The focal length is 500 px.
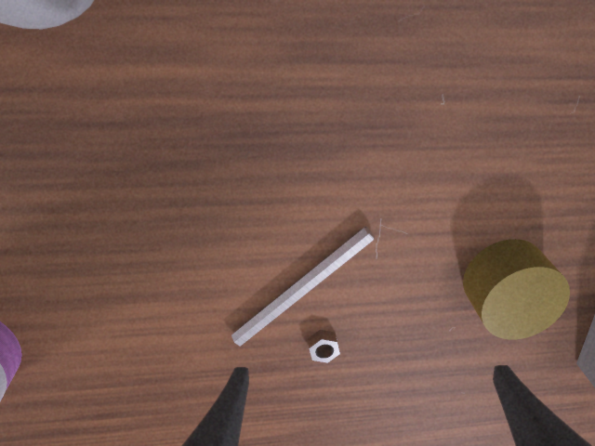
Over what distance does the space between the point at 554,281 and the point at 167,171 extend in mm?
157

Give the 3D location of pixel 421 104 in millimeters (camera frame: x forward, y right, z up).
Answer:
(179, 45, 43)

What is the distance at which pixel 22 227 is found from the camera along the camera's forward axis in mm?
192

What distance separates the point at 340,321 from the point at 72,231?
0.380 feet

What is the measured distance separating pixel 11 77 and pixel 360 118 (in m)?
0.114

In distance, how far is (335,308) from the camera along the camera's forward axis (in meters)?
0.222

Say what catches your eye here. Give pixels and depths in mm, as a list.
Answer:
- nut [326,351]: 230 mm
- cylinder [515,289]: 197 mm

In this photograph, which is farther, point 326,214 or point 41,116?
point 326,214

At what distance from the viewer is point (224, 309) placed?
0.217m

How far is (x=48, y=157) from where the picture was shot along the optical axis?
17.9 cm

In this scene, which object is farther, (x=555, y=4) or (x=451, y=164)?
(x=451, y=164)

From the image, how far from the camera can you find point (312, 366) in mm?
238

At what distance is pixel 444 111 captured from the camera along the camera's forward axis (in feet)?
0.592

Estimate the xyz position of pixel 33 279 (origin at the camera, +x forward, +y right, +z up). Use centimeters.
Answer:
(20.3, -10.2, -2.2)

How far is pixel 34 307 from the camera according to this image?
20.9cm

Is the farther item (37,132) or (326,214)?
(326,214)

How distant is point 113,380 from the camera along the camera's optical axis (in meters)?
0.232

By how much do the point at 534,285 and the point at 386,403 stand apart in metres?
0.103
